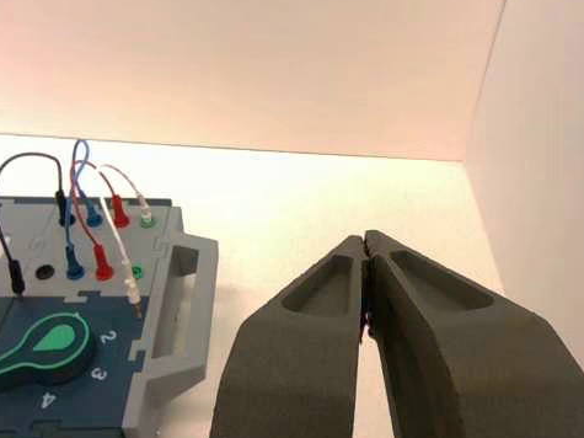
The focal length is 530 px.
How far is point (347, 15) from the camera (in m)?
0.583
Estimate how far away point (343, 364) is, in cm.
7.2
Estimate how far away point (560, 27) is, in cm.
46.9
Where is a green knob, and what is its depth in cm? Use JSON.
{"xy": [49, 356], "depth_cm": 33.6}
